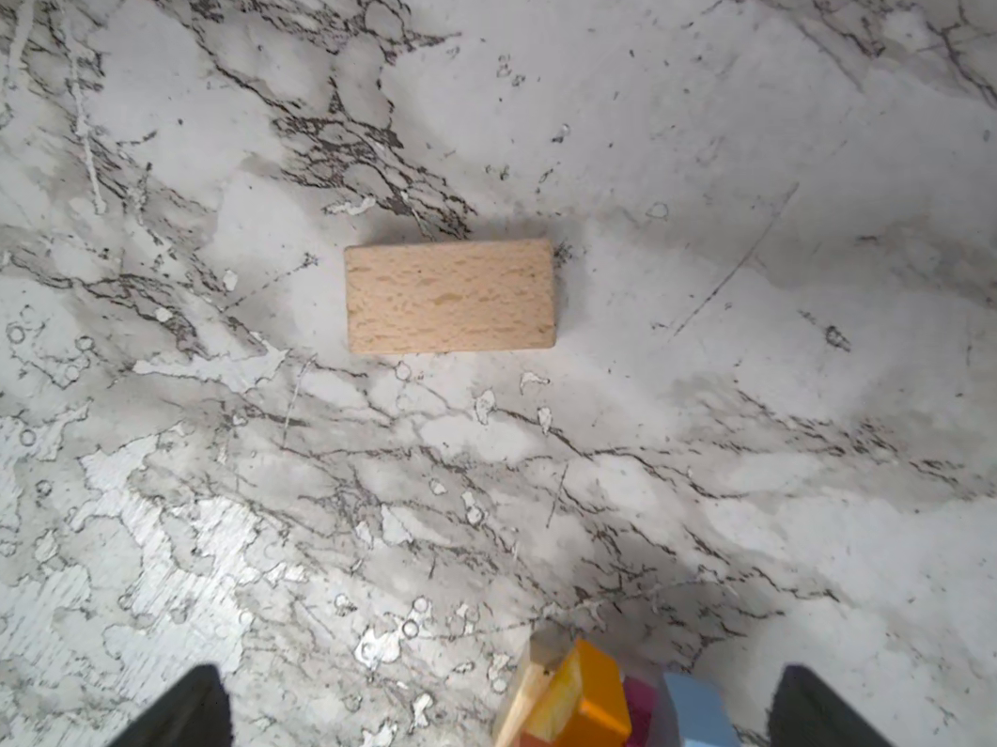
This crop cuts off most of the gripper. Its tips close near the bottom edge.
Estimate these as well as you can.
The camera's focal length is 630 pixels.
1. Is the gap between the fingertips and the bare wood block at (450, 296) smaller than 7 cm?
no
